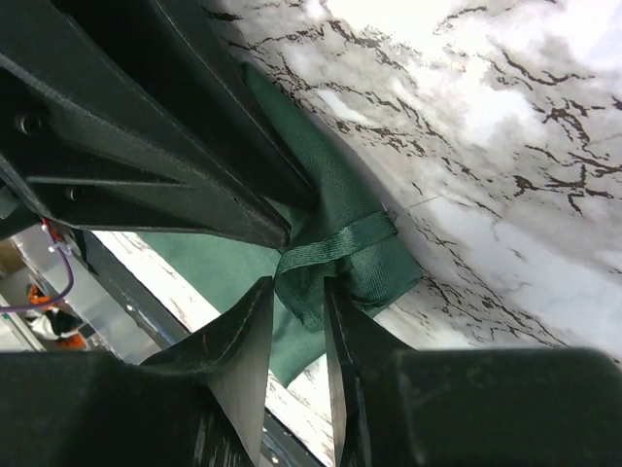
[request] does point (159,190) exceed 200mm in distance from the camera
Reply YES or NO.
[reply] NO
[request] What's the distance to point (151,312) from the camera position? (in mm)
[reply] 429mm
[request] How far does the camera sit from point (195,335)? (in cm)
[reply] 9.0cm
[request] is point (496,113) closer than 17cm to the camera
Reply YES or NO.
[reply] YES
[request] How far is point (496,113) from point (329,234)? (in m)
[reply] 0.059m
